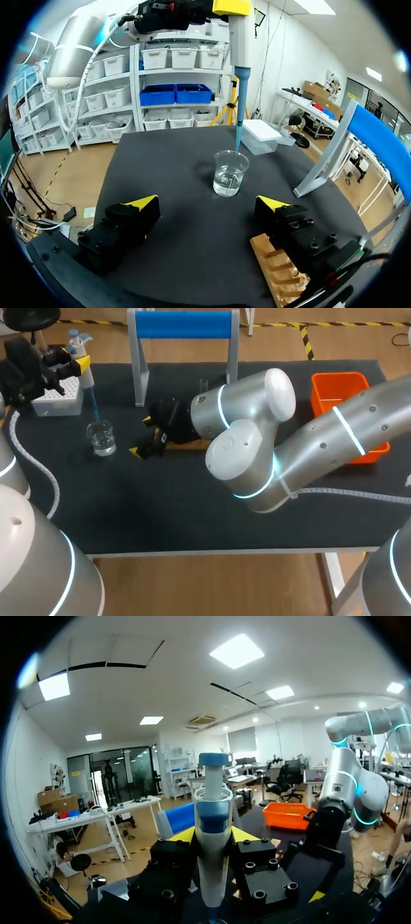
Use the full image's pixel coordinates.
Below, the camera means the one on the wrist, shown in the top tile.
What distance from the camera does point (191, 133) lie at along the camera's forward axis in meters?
0.487

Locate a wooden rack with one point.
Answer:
(275, 269)

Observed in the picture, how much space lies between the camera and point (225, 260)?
0.167 metres

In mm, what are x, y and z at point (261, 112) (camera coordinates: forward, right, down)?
(2533, 1085, -753)

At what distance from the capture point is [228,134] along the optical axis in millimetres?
501

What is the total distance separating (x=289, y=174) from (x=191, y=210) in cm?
29.8

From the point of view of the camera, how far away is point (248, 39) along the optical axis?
0.373 ft

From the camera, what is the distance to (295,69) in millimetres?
2094

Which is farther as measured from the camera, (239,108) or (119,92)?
(119,92)

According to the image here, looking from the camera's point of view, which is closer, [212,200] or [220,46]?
[212,200]

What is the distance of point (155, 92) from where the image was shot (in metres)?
1.326

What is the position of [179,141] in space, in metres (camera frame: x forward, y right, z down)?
(0.444, -0.096, -0.029)

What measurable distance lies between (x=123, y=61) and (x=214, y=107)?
150.3 cm

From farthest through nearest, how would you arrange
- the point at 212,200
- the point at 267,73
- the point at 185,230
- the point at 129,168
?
1. the point at 267,73
2. the point at 129,168
3. the point at 212,200
4. the point at 185,230

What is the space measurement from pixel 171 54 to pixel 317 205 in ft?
5.218

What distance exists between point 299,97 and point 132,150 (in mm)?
2210

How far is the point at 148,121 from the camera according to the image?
5.406 feet

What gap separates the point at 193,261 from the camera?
0.162 metres
